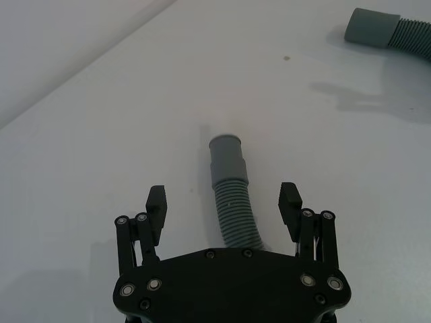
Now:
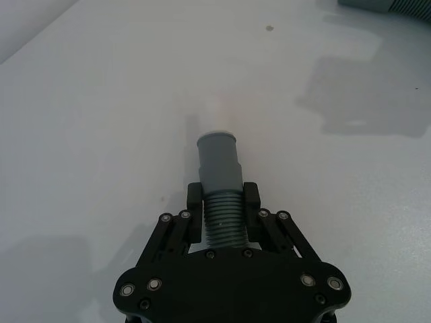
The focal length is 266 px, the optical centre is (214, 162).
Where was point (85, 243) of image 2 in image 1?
hidden
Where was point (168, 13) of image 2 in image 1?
[203, 45]
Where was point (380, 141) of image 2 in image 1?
[380, 152]
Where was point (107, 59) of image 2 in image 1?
[152, 79]
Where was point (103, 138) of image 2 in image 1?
[146, 140]
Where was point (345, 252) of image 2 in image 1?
[348, 241]
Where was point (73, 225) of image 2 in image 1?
[118, 205]
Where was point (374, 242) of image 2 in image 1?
[374, 235]
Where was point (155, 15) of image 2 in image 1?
[192, 47]
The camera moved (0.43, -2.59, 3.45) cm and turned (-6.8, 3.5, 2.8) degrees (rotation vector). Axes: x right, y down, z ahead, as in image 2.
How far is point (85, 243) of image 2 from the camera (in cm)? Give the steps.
Same point in image 1: hidden, so can't triangulate
Estimated depth ≈ 16.0 cm
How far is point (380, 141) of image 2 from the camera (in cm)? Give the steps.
Same point in image 1: (380, 152)
Lens distortion: small
Corrected for the turn = (380, 152) rotated by (6.8, -3.5, -2.8) degrees = (359, 113)
Shift in y = 113 − 141 = -28 px
Pixels from centre = 113 − 162 = -49 px
Depth = (focal length × move down − pixels from centre × move ahead) ÷ shift = (266 × (-2.59) − (-49) × 3.45) ÷ (-28) = (-688.94 − (-169.05)) ÷ (-28) = -519.89 ÷ (-28) = 18.6 cm
